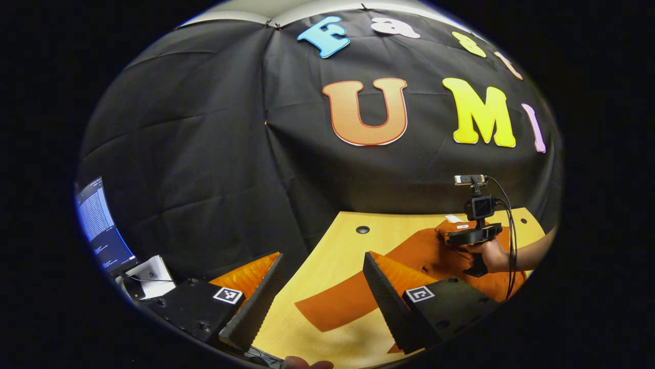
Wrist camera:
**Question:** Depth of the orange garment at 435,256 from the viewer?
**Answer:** 36.4 centimetres

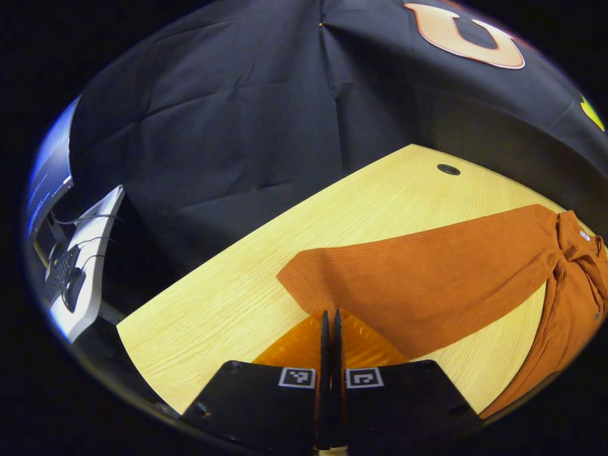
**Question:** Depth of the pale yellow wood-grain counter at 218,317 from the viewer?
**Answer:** 15.2 centimetres

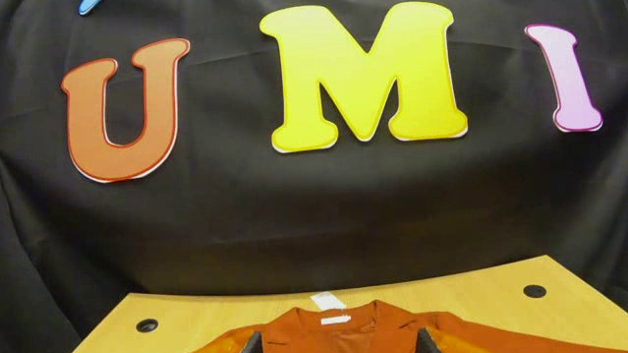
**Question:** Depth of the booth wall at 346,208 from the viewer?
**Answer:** 56.5 centimetres

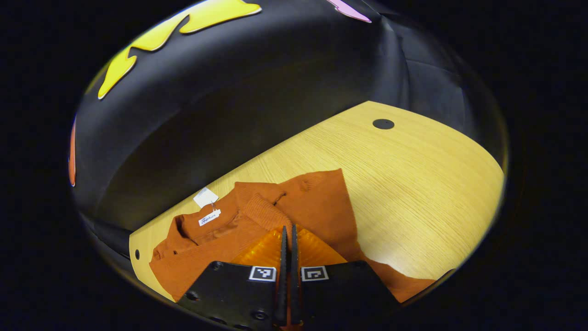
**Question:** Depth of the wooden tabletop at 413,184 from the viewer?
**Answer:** 15.6 centimetres

